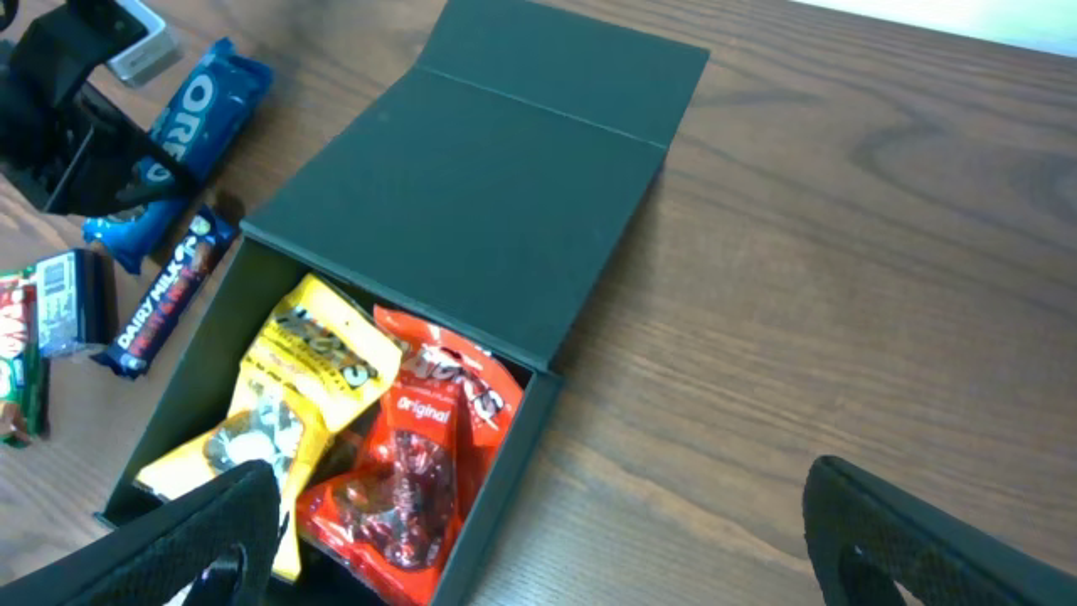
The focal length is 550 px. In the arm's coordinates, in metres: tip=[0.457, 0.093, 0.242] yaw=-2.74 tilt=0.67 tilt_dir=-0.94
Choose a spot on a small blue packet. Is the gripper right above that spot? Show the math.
Small blue packet: pixel (132, 350)
Spot straight below the gripper: (608, 446)
Error right in the picture ≈ -0.341 m
Error up in the picture ≈ 0.063 m
Picture right, in the arm's axes = (cos(yaw), sin(yaw)) = (cos(-2.74), sin(-2.74)) = (-0.920, -0.391)
Picture up, in the arm's axes = (-sin(yaw), cos(yaw)) = (0.391, -0.920)
Move = error right * picture right + error up * picture up = -0.341 * (-0.920, -0.391) + 0.063 * (0.391, -0.920) = (0.338, 0.075) m
Target = tip + move = (0.457, 0.093) + (0.338, 0.075) = (0.795, 0.168) m
Length of the move = sqrt(0.338^2 + 0.075^2) = 0.346 m
Lined up (within 0.02 m)? 0.346 >= 0.02, so no
